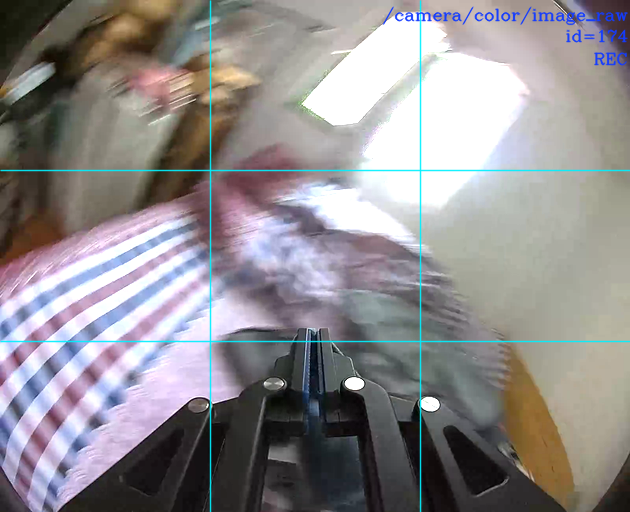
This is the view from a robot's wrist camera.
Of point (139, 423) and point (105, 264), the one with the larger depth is point (105, 264).
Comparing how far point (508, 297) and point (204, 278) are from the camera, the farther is point (508, 297).
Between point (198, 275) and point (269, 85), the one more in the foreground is point (198, 275).
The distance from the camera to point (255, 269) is 60.0 cm.
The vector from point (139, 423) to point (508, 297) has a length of 194.6 cm.
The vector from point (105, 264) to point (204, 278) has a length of 24.2 cm.
